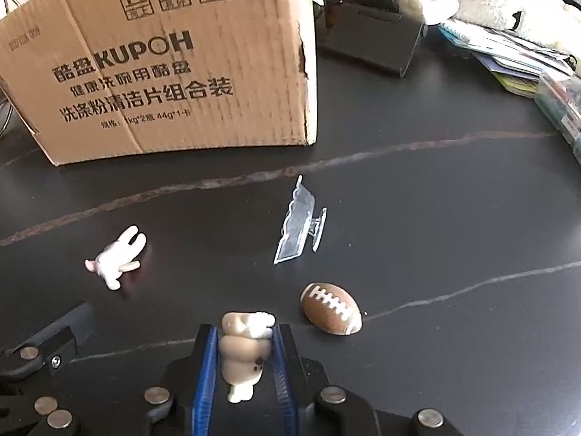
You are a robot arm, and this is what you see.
**Does the small brown toy football stretch wider than 1 centimetre?**
yes

**Give the depth of the small brown toy football relative to the camera. Roughly is fine.**
about 14 centimetres

